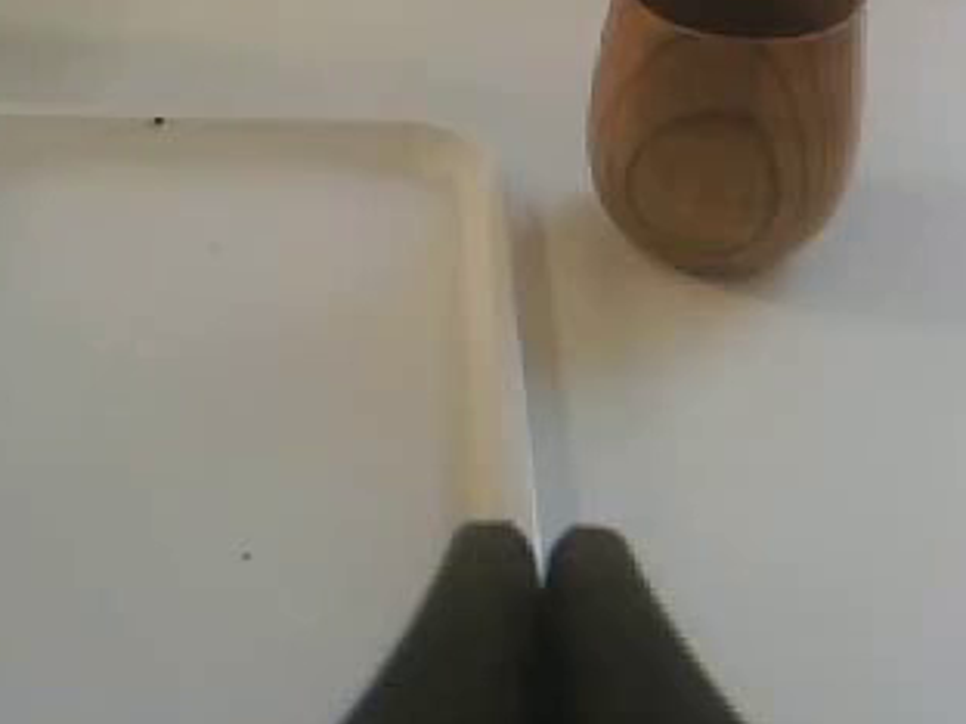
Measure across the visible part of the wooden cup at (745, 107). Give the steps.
Physical span ≈ 7.5 cm
Edge pixels: (596, 89), (860, 122)
Span in the image = √((860 − 596)² + (122 − 89)²) = 266 px
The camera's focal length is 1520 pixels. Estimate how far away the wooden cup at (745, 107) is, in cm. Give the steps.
Distance = focal length × physical span ÷ span in the image = 1520 × 7.5 ÷ 266 = 42.9 cm
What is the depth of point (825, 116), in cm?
42.0
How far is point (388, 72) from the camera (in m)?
0.55
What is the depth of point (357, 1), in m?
0.60
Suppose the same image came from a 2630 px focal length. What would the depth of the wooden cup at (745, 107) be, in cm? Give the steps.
Distance = focal length × physical span ÷ span in the image = 2630 × 7.5 ÷ 266 = 74.2 cm
